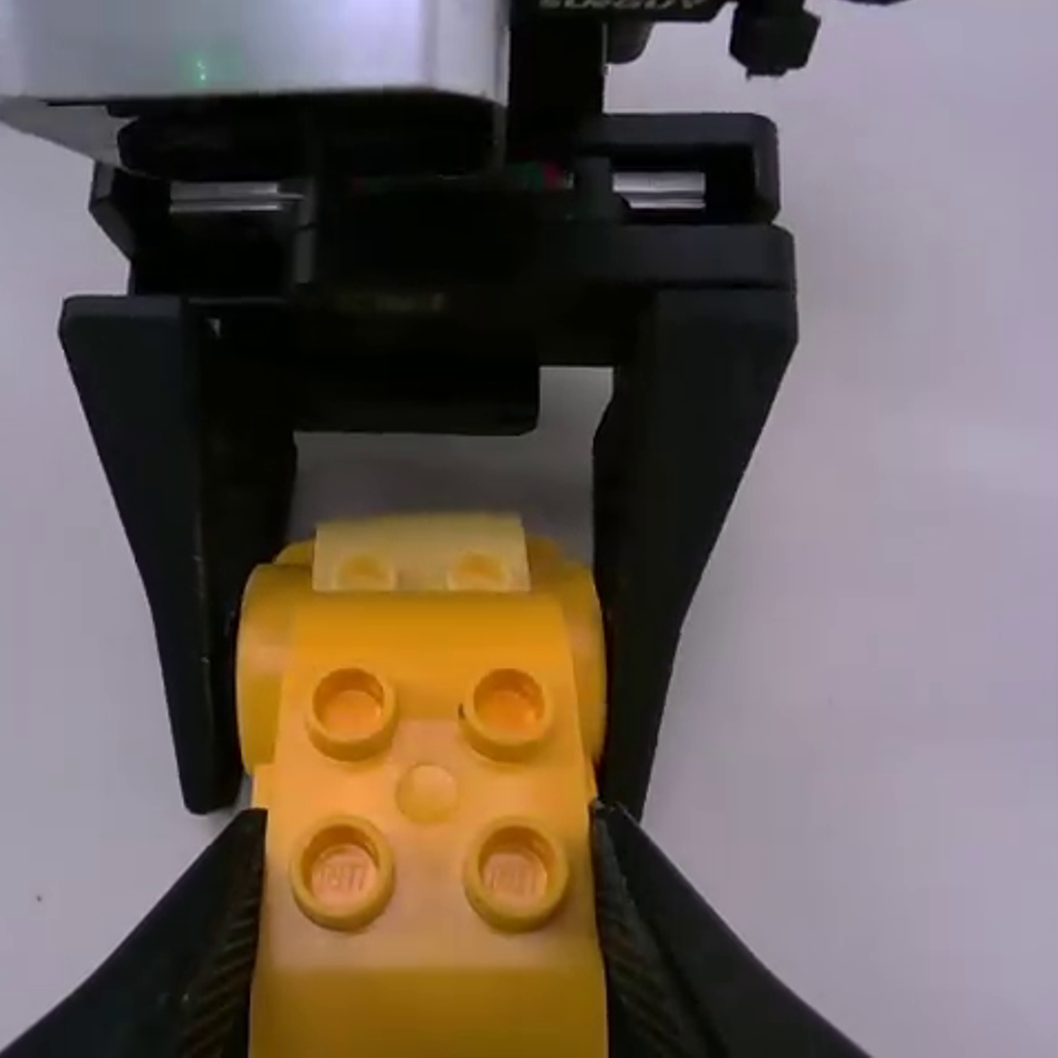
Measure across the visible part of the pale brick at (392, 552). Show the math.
Actual span ~ 2.9 cm
Endpoints: (313, 552), (527, 552)
Apparent span = 527 - 313 = 214 px
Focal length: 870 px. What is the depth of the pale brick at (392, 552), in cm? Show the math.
Depth = focal length * actual span / apparent span = 870 * 2.9 / 214 = 11.8 cm
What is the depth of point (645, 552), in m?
0.121
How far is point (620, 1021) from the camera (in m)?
0.080
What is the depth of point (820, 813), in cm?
14.1
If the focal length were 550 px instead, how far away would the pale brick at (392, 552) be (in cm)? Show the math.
Depth = focal length * actual span / apparent span = 550 * 2.9 / 214 = 7.5 cm
